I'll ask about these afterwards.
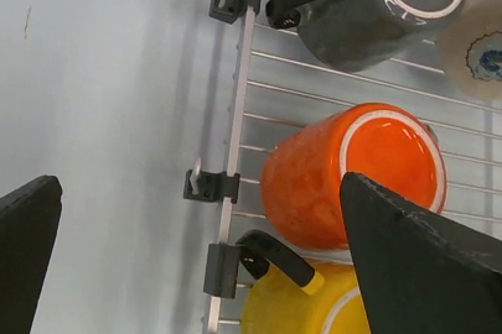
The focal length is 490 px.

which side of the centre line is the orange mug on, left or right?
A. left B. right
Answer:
B. right
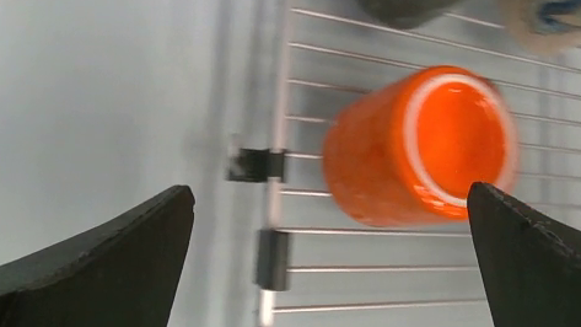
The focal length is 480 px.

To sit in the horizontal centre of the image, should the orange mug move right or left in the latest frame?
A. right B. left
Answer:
B. left
